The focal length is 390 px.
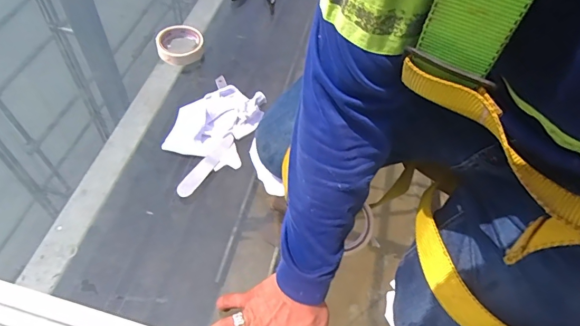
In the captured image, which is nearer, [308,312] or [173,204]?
[308,312]

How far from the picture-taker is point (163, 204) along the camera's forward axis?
60.1 cm

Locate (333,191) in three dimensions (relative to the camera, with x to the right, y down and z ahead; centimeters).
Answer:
(4.1, 2.7, 38.0)

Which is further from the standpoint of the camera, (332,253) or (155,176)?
(155,176)

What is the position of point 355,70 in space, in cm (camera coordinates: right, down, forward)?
(4.8, -6.8, 29.3)

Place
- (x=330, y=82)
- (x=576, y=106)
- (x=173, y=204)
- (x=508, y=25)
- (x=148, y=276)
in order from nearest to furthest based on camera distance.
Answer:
(x=508, y=25), (x=576, y=106), (x=330, y=82), (x=148, y=276), (x=173, y=204)

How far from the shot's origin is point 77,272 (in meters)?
0.526

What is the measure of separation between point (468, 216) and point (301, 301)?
0.212 metres

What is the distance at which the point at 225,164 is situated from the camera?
649mm

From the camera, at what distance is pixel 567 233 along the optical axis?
230 mm

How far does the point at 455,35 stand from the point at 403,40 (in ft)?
0.144

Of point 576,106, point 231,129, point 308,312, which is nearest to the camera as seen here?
point 576,106

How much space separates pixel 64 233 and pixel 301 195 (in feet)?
3.048

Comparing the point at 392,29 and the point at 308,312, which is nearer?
the point at 392,29

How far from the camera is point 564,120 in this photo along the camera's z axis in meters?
0.270

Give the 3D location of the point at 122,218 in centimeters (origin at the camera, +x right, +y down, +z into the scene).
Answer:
(-25.0, 8.2, 57.9)

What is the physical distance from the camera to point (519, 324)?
398 millimetres

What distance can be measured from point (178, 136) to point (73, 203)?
0.623 m

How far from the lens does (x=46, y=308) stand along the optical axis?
50.1 centimetres

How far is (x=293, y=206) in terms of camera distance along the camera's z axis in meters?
0.411

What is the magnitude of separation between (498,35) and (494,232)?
10.73 inches

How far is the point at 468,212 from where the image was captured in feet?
1.494

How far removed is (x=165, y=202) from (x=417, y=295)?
37.7 centimetres
